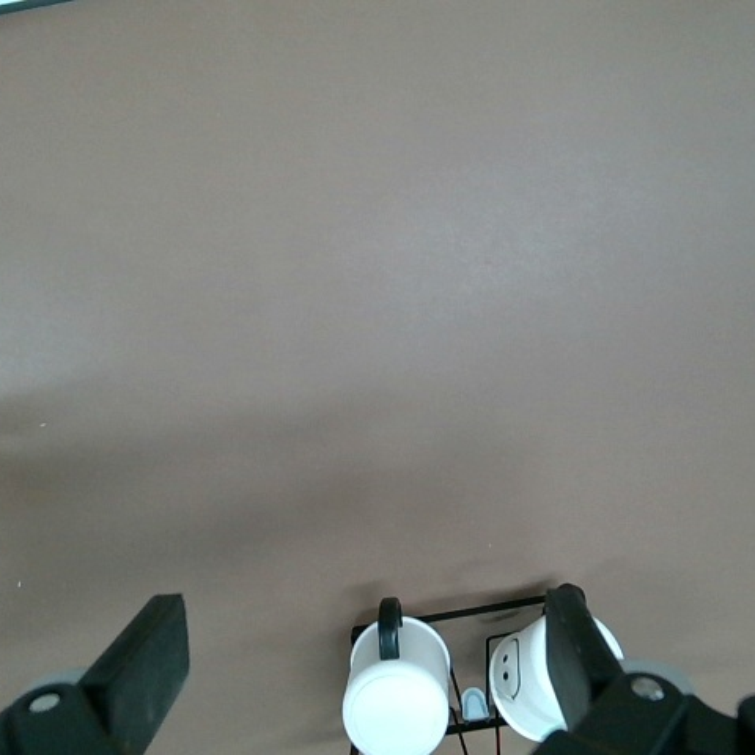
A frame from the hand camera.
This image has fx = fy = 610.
Report the horizontal and vertical correction that brings the gripper in line with the cup at (395,708). Report lengths in cm.
Right 0.4 cm, then down 23.7 cm
how far do the fingers have to go forward to get to the cup at (395,708)
Report lengths in cm.
29.2 cm
